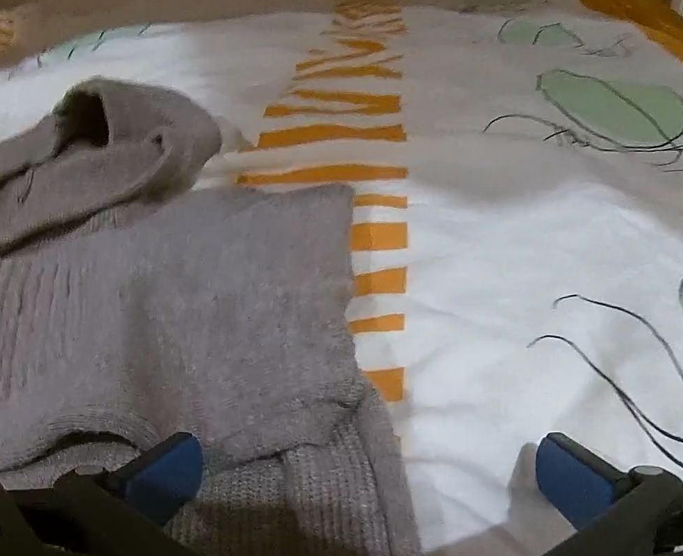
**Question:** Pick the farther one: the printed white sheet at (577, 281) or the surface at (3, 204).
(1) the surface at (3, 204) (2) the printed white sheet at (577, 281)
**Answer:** (1) the surface at (3, 204)

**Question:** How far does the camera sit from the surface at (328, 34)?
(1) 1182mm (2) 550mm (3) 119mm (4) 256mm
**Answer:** (2) 550mm

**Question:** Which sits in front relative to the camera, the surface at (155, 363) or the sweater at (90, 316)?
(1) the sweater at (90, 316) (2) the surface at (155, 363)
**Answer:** (2) the surface at (155, 363)

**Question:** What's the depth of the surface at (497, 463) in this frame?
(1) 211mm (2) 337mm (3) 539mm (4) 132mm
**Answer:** (4) 132mm

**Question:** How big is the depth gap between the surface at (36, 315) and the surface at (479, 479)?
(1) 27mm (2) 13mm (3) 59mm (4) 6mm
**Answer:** (3) 59mm

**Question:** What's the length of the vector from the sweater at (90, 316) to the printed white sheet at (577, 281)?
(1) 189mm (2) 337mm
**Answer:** (1) 189mm

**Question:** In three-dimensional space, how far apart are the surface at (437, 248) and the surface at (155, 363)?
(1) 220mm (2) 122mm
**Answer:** (2) 122mm

